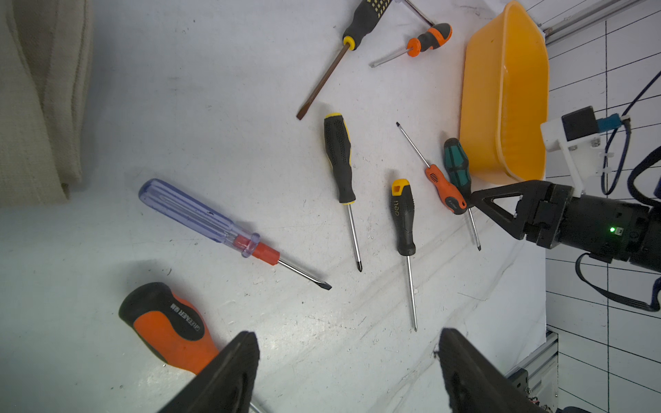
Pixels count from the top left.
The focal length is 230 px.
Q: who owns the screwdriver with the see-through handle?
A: Can't tell who owns it from a photo.
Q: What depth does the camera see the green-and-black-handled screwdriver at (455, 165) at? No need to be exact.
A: 33 cm
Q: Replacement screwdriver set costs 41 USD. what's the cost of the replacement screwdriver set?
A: 41 USD
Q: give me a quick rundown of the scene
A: Several screwdrivers with different handles are spread over a pale marbled surface, with a yellow-orange container near the top right. A black robot gripper reaches in from the right, and beige fabric sits at the left edge. Dark gripper fingers show at the bottom.
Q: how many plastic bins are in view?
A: There's one plastic bin in view.
